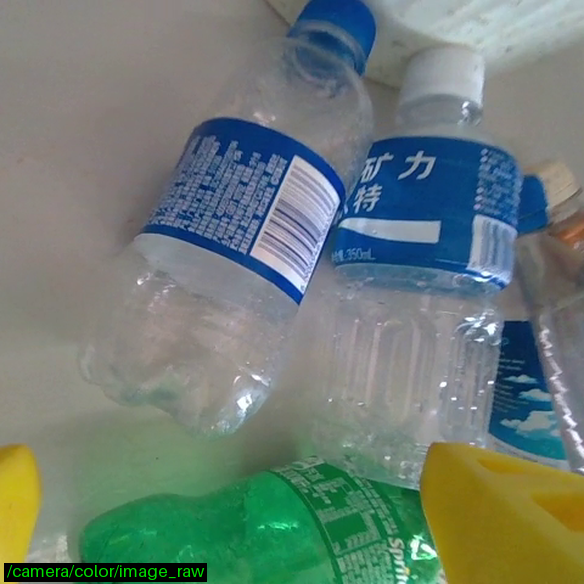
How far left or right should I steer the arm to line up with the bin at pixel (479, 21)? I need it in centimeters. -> 8.6 to the right
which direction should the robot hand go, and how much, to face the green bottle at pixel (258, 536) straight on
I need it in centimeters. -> 0.9 to the right and 5.2 down
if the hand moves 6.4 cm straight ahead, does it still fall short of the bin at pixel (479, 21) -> yes
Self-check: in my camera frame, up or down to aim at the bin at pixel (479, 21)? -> up
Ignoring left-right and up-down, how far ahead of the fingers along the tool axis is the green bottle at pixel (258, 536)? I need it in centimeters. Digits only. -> 2.5
